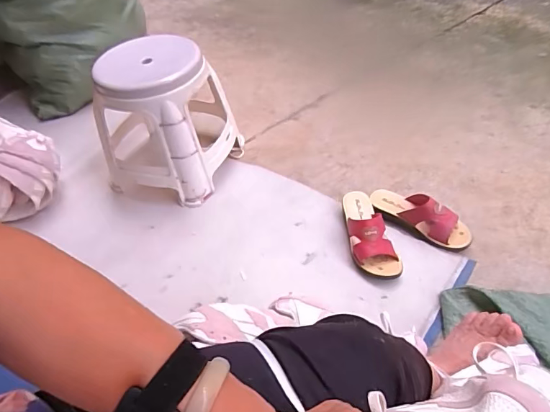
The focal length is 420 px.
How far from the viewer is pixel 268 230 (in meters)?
0.97

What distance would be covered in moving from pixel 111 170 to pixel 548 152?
3.652 ft

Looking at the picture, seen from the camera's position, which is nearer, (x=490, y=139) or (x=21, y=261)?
(x=21, y=261)

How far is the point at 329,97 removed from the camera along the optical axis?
133.0cm

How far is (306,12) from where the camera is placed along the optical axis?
1.82 metres

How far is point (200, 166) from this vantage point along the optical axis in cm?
101.8

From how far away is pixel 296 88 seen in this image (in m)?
1.37

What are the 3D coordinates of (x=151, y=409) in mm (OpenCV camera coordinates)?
(-71, 117, 244)

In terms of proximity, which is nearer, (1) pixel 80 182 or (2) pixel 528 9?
(1) pixel 80 182

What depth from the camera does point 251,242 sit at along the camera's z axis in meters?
0.96

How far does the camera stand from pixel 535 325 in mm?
750

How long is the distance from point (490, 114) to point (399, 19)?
697 mm

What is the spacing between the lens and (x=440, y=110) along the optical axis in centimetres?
124.5

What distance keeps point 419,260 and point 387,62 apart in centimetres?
89.4

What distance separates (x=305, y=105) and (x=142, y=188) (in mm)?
562

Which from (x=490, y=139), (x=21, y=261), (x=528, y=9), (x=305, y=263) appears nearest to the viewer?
(x=21, y=261)

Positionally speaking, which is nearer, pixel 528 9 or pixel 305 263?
pixel 305 263

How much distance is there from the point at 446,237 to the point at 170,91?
2.132 ft

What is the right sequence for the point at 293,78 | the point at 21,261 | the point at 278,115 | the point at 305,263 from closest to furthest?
1. the point at 21,261
2. the point at 305,263
3. the point at 278,115
4. the point at 293,78

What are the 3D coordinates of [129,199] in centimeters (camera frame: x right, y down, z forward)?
(-37.5, -1.6, 109.5)

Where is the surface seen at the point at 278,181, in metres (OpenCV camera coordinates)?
(0.008, -0.063, 1.077)

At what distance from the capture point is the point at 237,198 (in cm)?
105.7

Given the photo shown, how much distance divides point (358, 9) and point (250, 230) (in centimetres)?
128.4
